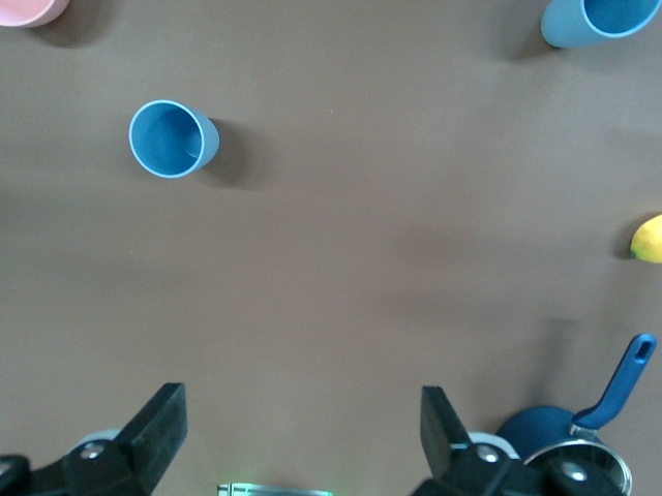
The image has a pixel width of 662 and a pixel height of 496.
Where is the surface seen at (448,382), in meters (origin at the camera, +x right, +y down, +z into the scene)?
(0.177, 0.206, 0.616)

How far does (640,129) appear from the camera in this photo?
51.3 centimetres

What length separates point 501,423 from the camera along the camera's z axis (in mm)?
636

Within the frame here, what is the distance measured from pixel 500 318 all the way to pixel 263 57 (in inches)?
19.02

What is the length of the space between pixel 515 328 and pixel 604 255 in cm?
15.9

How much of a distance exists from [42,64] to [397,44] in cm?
43.9

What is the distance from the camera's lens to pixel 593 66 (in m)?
0.492

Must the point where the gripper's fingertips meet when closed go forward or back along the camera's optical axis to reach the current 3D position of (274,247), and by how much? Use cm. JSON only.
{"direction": "forward", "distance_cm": 39.3}

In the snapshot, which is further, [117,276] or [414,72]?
[117,276]

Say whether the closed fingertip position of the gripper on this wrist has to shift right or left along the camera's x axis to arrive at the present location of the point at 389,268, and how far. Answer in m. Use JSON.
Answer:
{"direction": "right", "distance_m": 0.089}

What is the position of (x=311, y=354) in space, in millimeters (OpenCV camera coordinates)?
(-33, 159, 602)

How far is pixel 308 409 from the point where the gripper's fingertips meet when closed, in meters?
0.504

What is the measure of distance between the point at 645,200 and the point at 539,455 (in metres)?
0.375

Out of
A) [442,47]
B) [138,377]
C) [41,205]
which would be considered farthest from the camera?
[138,377]

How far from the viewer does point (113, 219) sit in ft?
1.790

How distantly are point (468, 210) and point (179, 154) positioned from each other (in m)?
0.384

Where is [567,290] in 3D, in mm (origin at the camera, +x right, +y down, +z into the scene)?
(337, 60, 574)

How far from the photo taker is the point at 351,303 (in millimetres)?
579

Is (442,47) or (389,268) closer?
(442,47)

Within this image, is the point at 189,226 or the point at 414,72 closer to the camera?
the point at 414,72

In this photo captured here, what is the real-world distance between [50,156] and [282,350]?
41.2 centimetres

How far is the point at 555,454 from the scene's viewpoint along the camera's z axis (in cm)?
54.4

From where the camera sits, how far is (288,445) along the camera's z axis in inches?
25.53

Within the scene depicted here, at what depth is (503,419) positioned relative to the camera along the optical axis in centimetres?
63.4

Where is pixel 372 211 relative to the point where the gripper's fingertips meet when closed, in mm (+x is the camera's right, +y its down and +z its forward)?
(64, -112, 379)

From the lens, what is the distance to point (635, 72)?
1.622 ft

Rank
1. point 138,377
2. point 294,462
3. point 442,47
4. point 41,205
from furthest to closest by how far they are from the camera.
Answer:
point 294,462 → point 138,377 → point 41,205 → point 442,47
